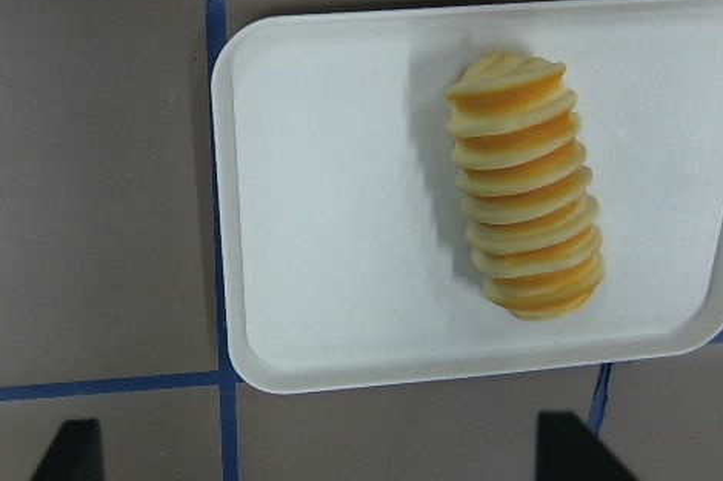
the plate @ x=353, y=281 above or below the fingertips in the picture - Above.
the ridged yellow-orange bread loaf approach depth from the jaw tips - 8 inches.
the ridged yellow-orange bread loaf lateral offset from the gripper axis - Right by 5 inches.
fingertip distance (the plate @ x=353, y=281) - 10 inches.
